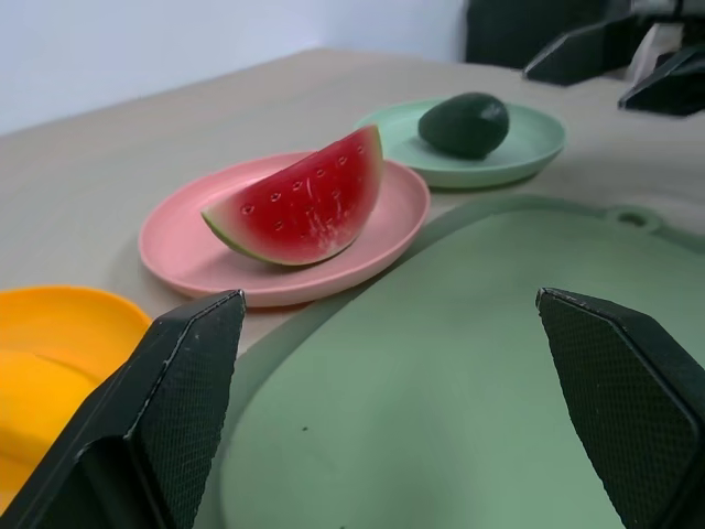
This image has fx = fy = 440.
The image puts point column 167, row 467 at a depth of six centimetres.
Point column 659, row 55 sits twenty-three centimetres from the camera.
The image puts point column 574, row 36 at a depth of twenty-four centimetres.
